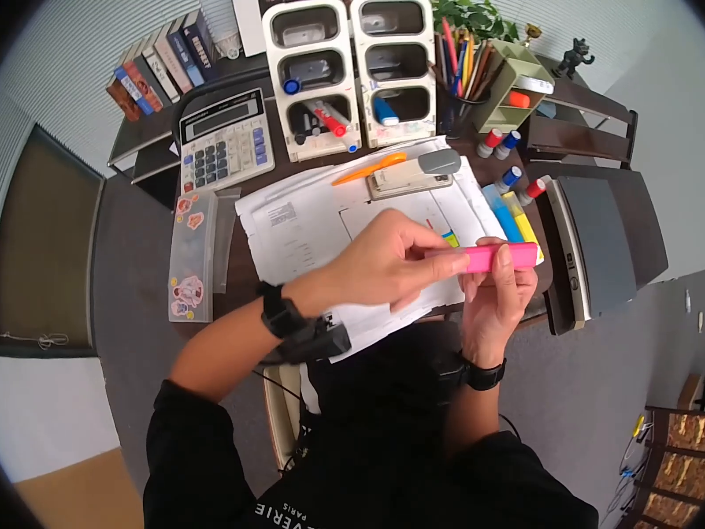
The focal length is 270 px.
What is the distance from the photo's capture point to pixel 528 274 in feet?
0.765

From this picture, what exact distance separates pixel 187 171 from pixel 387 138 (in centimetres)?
31.5

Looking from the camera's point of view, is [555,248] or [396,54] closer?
[396,54]

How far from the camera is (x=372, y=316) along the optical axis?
320 mm

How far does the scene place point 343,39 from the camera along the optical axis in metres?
0.257

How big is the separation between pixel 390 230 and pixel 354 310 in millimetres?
134

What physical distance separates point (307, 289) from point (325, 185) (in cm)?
17.9

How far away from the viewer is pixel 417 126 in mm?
350

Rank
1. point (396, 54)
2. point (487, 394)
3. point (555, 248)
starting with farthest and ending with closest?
point (555, 248) → point (396, 54) → point (487, 394)

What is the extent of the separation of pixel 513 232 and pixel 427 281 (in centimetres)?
23.1

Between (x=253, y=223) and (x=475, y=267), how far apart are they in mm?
280

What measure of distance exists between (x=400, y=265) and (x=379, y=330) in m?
0.139

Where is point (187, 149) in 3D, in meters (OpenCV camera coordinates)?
(-0.281, -0.193, 0.367)

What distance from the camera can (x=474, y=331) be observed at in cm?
26.6

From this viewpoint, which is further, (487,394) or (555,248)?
(555,248)

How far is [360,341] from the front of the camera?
32.7cm

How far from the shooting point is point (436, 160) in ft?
1.010

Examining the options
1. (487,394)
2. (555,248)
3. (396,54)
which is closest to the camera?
(487,394)

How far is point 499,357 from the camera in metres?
0.264

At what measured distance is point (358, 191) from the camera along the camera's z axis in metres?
0.360

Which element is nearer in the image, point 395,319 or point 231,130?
point 395,319

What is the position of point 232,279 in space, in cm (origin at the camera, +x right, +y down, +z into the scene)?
(-16.2, 2.0, 34.0)

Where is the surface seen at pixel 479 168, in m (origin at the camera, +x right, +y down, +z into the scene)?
(0.199, -0.153, 0.379)
